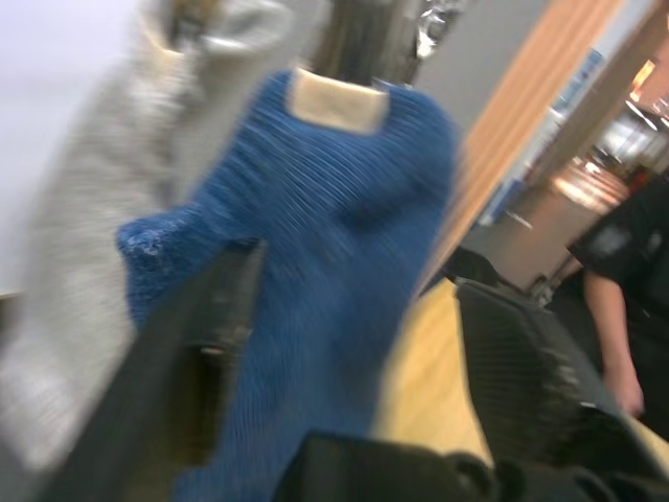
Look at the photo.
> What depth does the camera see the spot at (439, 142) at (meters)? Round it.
0.10 m.
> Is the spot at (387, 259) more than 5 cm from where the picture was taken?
Yes.
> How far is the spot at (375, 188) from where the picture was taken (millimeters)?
98 mm.
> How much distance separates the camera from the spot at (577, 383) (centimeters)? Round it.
6 cm.
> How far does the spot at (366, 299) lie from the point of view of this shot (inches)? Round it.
4 in.
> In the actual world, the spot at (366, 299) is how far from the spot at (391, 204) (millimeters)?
24 mm.
